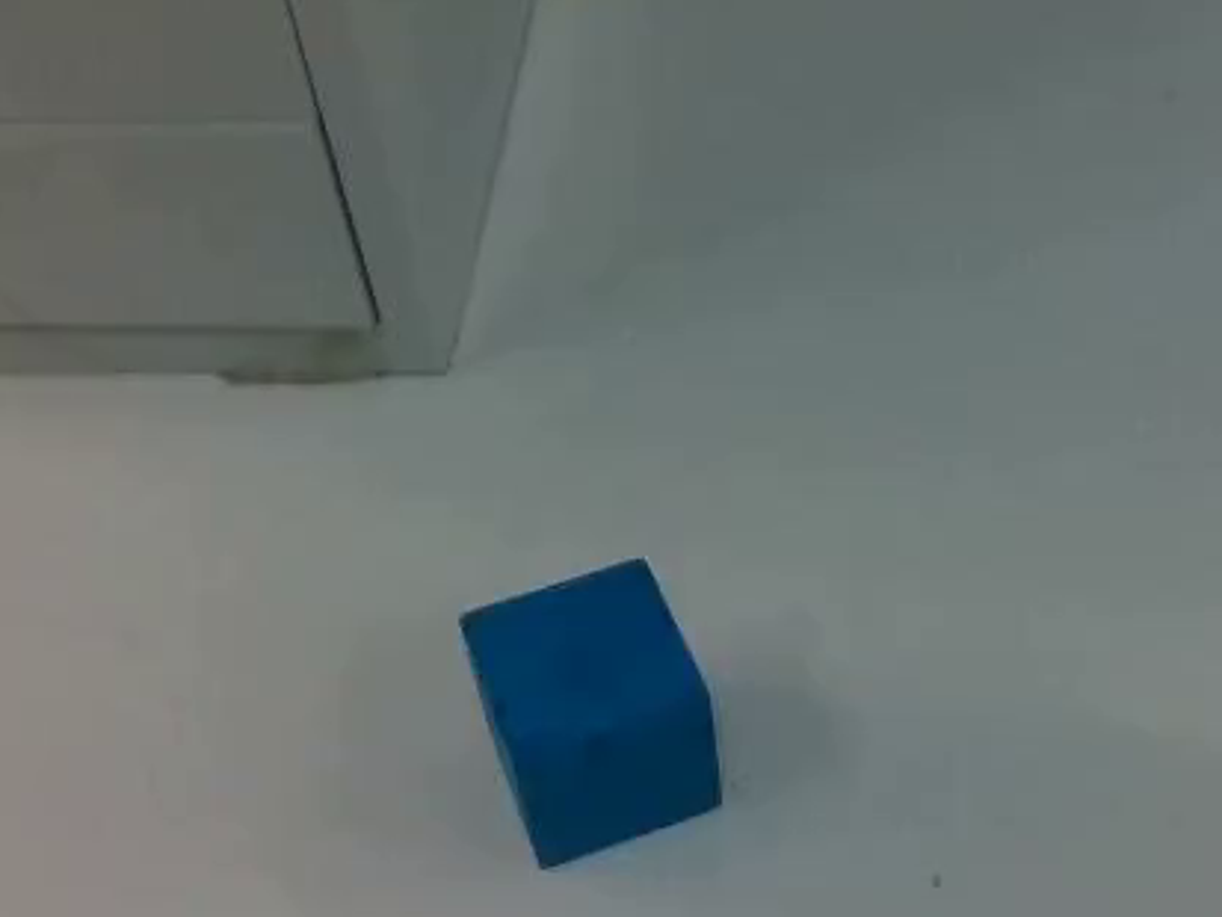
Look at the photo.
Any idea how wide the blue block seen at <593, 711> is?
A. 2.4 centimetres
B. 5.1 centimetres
B.
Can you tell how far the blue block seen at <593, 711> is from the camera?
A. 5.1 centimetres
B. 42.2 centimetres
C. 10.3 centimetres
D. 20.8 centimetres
B.
